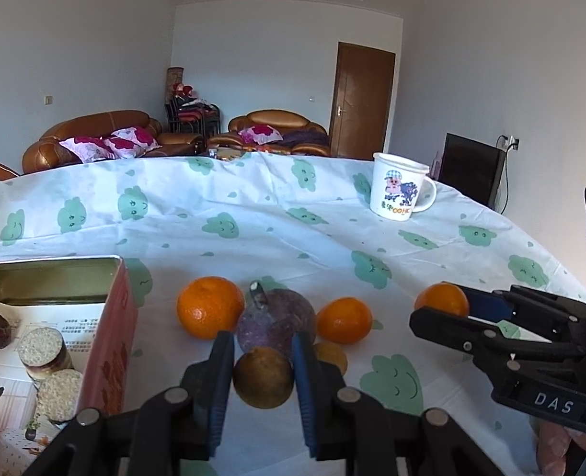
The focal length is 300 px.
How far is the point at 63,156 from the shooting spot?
179.9 centimetres

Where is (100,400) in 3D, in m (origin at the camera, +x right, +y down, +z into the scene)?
(-0.088, 0.074, 0.099)

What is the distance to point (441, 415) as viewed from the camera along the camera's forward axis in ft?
0.207

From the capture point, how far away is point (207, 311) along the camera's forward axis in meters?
0.176

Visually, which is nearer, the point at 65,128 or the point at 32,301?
the point at 32,301

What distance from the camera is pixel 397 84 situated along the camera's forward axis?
3.871m

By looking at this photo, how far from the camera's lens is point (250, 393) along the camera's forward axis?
9.9 centimetres

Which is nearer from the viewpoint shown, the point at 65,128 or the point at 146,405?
the point at 146,405

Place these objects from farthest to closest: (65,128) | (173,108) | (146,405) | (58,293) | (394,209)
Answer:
(173,108), (65,128), (394,209), (58,293), (146,405)

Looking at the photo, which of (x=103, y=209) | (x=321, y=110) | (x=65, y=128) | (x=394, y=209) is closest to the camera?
(x=103, y=209)

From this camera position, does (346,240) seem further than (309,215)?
No

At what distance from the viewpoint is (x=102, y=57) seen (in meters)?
2.361

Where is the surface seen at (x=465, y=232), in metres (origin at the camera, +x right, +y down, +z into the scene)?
(0.281, -0.014, 0.418)

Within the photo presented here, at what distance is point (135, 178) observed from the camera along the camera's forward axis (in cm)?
37.8

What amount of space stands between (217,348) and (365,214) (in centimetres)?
41.2

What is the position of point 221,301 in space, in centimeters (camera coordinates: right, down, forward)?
(-4.6, 4.1, 18.2)

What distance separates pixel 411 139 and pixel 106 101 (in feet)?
12.295

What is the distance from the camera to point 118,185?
1.185ft

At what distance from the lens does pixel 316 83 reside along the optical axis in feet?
12.932

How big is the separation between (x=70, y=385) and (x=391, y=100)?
4.759 m

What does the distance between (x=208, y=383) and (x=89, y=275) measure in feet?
0.551

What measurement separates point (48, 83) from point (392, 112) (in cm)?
443.0

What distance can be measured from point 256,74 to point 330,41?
125.1 centimetres
